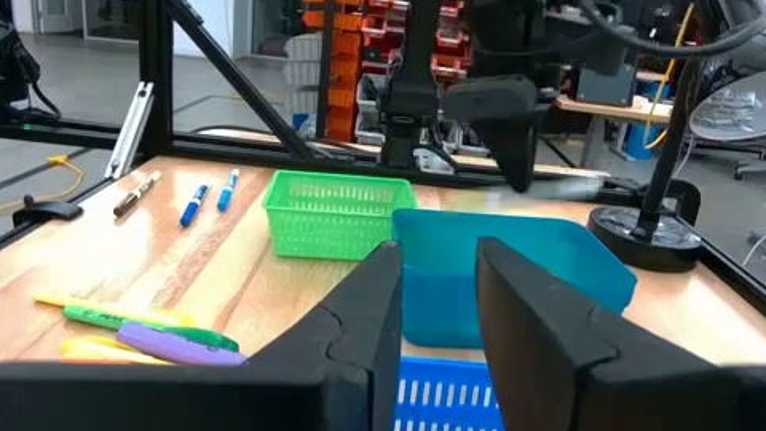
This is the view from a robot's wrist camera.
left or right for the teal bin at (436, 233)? right
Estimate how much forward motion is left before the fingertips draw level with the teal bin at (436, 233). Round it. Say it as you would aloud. thirty-five centimetres
